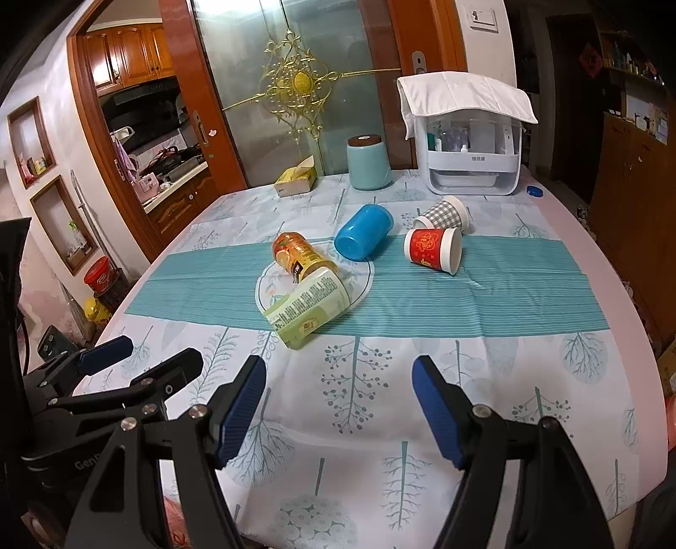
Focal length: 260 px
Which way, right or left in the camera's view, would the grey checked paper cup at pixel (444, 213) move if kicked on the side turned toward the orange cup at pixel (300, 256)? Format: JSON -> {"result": "right"}
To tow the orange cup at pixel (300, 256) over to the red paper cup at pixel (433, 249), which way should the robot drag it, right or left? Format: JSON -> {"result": "right"}
